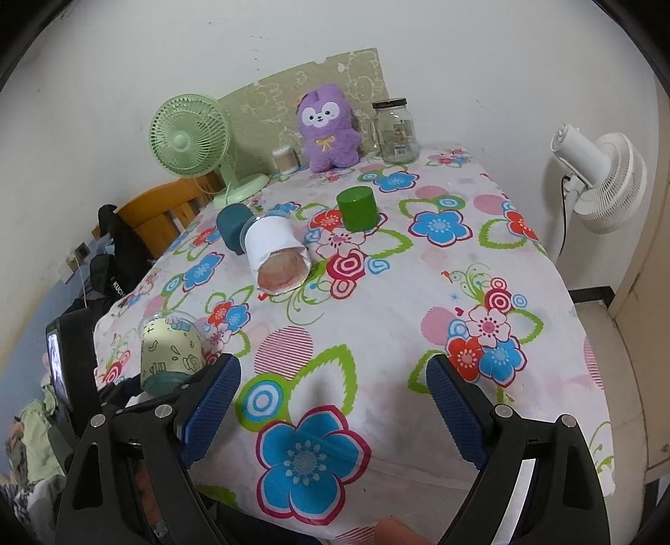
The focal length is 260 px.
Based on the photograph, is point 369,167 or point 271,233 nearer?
point 271,233

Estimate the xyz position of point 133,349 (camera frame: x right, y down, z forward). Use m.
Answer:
(-0.303, 0.095, 0.297)

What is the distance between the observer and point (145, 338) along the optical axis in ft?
0.636

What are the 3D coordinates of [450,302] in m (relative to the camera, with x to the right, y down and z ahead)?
(0.105, 0.015, 0.214)

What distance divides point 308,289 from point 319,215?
0.170m

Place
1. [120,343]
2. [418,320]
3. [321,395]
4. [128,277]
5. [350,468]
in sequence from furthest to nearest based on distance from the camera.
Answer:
[128,277] > [120,343] > [418,320] > [321,395] > [350,468]

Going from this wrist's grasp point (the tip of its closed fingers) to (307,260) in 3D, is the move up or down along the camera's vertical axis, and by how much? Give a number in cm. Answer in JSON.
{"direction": "up", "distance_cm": 6.5}

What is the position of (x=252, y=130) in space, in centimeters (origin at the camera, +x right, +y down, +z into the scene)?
(-22.9, -44.3, 61.0)

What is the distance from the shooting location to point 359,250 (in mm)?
308

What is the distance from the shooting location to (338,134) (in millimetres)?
509

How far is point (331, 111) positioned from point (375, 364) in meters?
0.547

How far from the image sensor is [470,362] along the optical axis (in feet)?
0.557

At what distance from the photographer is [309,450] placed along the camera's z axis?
0.512ft

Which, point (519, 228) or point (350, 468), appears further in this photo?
point (519, 228)

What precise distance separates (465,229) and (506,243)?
0.182 feet

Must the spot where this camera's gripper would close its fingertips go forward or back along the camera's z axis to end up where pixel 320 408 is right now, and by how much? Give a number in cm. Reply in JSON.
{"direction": "forward", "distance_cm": 5.0}

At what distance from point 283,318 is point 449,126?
61.6 centimetres

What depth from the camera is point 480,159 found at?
55.1 cm

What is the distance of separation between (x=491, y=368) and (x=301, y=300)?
0.195 meters

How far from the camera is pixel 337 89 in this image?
0.488 meters

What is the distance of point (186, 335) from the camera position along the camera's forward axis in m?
0.214

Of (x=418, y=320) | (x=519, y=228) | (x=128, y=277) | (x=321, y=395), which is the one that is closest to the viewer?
(x=321, y=395)

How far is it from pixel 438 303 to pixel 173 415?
21.4cm

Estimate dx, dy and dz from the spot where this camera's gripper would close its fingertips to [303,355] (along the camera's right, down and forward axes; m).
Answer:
(-0.027, 0.024, 0.091)

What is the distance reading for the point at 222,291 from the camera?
1.083 feet

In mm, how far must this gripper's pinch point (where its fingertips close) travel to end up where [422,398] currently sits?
83

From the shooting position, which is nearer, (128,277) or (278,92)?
(278,92)
